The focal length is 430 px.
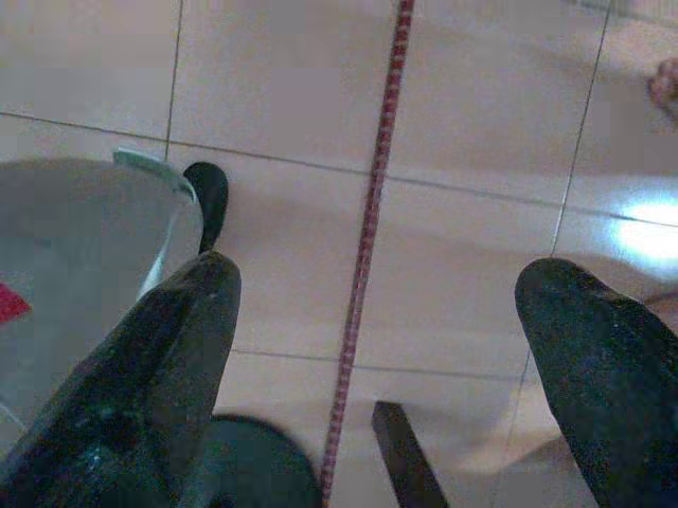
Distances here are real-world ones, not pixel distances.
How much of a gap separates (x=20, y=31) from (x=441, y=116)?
56.6 cm

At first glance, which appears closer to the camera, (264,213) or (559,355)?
(559,355)

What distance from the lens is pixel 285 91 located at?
59.2 centimetres

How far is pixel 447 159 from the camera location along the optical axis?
63.9cm

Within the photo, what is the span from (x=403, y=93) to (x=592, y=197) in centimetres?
35.4

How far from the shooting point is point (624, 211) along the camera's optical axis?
698 mm

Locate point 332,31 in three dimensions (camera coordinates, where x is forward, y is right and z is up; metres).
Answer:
(0.585, -0.011, 0.299)

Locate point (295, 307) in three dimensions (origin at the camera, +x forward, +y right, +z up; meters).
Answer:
(0.653, -0.069, -0.090)

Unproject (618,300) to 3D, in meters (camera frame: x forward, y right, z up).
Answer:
(0.075, 0.049, -0.009)

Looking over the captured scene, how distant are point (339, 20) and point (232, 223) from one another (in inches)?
12.55

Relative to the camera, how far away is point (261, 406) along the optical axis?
0.68 meters

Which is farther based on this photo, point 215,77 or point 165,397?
point 215,77

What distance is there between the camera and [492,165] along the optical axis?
650 millimetres

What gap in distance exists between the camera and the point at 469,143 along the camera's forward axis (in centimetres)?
63.9

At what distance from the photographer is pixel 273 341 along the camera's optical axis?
66.0cm

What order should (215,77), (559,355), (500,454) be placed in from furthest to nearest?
(500,454)
(215,77)
(559,355)

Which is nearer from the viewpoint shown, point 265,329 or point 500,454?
point 265,329

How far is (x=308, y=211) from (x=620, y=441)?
0.57 meters

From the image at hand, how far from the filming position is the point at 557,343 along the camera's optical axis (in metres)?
0.09

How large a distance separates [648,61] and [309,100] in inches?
20.53

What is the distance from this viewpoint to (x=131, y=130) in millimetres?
578

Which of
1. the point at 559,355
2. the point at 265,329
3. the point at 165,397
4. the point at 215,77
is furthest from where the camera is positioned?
the point at 265,329

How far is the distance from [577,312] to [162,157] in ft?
1.98
